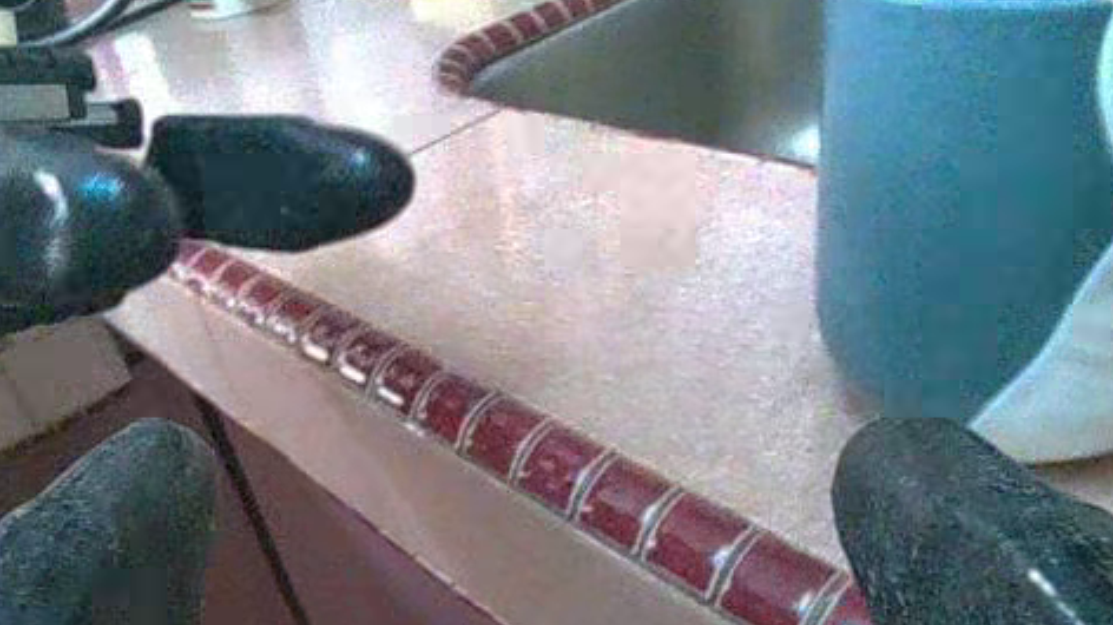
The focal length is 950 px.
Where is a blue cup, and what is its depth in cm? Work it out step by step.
Position in the image: (975, 199)
Edge pixels: (821, 147), (1107, 147)
Size in the image = 1107 − 821 = 286 px
Physical size ≈ 5.0 cm
Depth = focal length × physical size / size in the image = 950 × 5.0 / 286 = 16.6 cm
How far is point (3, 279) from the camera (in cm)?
15.1
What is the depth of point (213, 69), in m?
0.58
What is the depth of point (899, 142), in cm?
16.0
